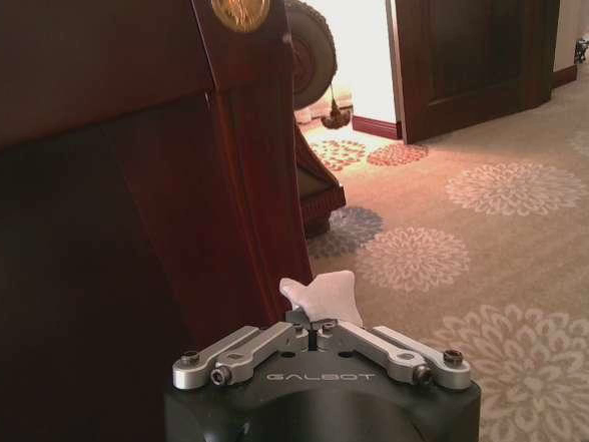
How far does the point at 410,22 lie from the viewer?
68.46 inches

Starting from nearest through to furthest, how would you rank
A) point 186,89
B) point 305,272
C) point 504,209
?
point 186,89 < point 305,272 < point 504,209

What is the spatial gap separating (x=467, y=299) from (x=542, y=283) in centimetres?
19.0

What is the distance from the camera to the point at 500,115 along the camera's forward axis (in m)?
2.029

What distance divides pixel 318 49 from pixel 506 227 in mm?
777

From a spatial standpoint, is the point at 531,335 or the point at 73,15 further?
the point at 531,335

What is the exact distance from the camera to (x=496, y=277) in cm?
101.8

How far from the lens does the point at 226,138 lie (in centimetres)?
34.4

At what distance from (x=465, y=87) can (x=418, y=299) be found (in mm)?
1361

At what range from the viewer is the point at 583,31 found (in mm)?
2645

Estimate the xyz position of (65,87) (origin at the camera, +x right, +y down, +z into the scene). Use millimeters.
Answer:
(-144, -84, 243)

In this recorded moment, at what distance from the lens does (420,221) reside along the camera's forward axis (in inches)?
52.22

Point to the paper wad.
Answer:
(323, 295)

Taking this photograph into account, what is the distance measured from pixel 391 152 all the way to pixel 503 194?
66.1cm

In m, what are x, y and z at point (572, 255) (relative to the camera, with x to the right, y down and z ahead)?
(0.733, 0.090, 1.034)

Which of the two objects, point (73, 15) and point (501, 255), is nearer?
point (73, 15)

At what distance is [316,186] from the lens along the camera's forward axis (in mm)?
1289

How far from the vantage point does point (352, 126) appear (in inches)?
93.38
